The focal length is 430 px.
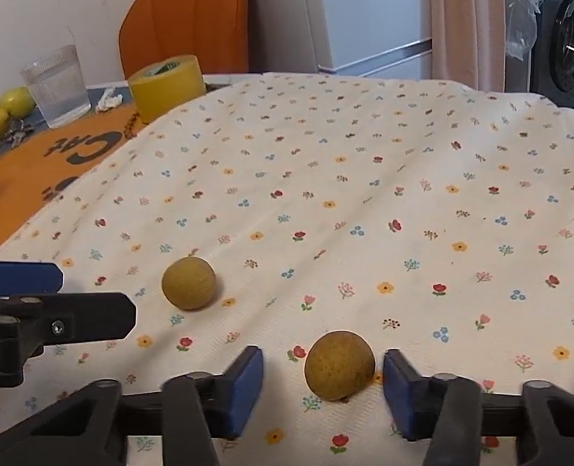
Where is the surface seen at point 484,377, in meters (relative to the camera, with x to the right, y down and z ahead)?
(0.078, 0.057, 0.150)

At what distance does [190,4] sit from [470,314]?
3.463 ft

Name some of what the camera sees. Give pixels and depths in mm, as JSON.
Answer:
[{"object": "small round fruit", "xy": [339, 365], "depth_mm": 153}, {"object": "tabletop", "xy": [425, 196], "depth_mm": 238}]

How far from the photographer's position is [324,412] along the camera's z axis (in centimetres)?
15.6

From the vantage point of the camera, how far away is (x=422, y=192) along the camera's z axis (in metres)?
0.238

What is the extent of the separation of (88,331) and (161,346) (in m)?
0.058

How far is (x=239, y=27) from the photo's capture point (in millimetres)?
864

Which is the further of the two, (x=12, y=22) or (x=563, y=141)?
(x=12, y=22)

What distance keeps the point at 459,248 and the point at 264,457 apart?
0.139 m

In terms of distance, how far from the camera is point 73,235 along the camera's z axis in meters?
0.264

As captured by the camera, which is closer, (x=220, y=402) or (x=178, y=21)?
(x=220, y=402)

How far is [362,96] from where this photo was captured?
37.6 centimetres

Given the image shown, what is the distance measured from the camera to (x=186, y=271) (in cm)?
20.5

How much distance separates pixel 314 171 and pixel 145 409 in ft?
0.727

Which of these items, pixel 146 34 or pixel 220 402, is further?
pixel 146 34

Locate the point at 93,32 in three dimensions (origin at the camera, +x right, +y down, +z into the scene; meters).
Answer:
(-0.552, -0.565, 1.033)

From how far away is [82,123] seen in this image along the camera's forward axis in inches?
19.88

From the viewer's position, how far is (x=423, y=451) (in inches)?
5.29
